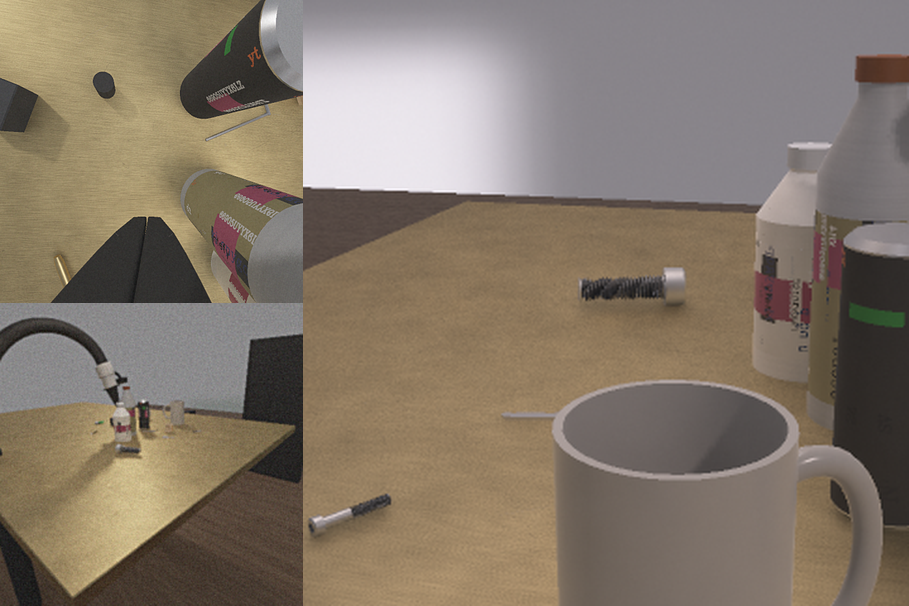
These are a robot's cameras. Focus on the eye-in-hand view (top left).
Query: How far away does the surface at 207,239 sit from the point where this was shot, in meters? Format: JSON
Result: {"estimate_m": 0.15}
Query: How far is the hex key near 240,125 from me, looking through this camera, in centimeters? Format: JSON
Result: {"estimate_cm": 22}
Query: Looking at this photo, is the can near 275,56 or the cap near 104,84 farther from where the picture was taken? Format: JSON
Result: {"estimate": "cap"}
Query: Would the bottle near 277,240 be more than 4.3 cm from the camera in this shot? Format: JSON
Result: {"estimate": true}
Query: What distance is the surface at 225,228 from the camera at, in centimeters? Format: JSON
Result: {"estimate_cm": 12}
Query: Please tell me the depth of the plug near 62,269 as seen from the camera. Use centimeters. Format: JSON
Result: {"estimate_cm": 20}
